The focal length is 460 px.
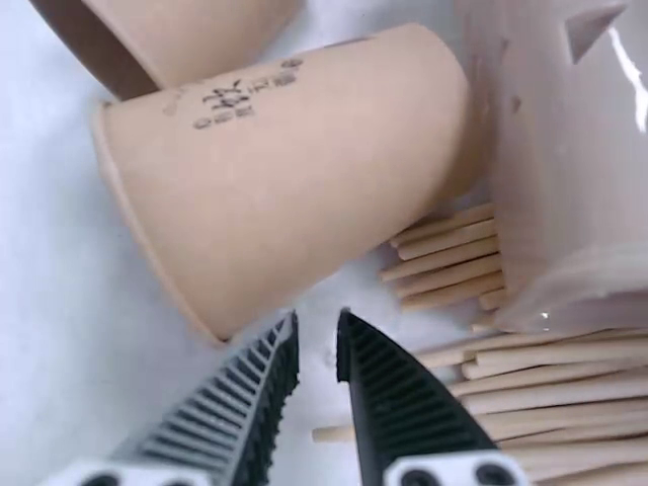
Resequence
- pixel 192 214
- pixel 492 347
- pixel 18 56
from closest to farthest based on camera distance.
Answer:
pixel 192 214, pixel 492 347, pixel 18 56

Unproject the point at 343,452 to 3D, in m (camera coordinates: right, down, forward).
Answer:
(0.007, 0.077, 0.171)

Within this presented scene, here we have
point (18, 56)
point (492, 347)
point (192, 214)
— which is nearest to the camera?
point (192, 214)

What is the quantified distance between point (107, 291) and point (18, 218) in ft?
0.187

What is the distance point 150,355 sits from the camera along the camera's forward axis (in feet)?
0.595

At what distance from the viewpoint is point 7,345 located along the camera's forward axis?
0.194 metres

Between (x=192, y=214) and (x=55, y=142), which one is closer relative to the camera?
(x=192, y=214)

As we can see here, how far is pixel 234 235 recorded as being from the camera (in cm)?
11.3

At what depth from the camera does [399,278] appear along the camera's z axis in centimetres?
17.9

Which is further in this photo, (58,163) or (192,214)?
(58,163)

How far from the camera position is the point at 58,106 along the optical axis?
218 millimetres

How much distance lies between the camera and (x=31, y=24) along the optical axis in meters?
0.230

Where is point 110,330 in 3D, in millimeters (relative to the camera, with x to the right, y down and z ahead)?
(-87, 35, 186)

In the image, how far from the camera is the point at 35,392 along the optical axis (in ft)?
0.607

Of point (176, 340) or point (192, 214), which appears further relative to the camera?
point (176, 340)

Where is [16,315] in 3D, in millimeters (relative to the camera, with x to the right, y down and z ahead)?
(-132, 30, 196)

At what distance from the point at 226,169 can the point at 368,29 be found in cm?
12.0

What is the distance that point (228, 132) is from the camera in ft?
0.372

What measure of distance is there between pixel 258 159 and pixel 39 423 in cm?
15.1

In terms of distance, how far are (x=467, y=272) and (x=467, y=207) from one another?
0.026 meters

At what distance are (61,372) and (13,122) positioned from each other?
12.1cm

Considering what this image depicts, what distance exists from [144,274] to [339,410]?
0.318 ft

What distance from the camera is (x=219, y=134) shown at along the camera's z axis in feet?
0.371
